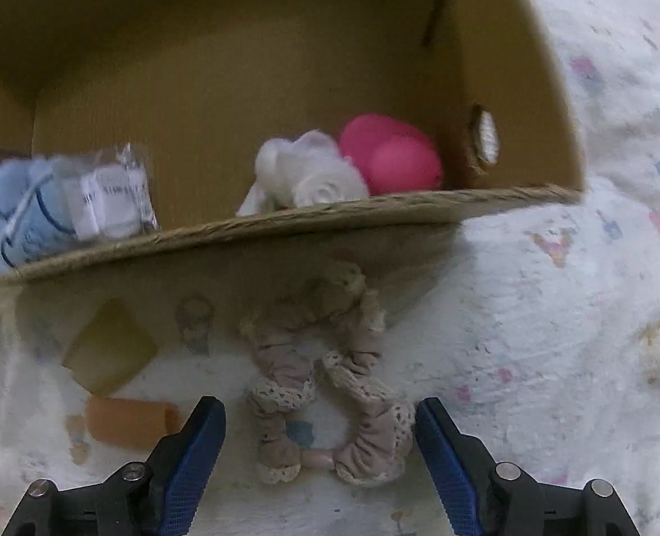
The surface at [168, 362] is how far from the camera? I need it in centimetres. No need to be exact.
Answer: Looks like 14 cm.
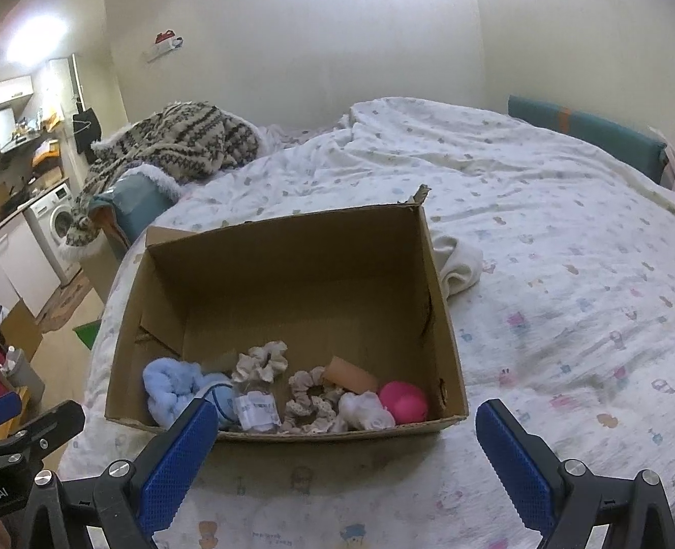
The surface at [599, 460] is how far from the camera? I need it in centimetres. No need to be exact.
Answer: Looks like 15 cm.
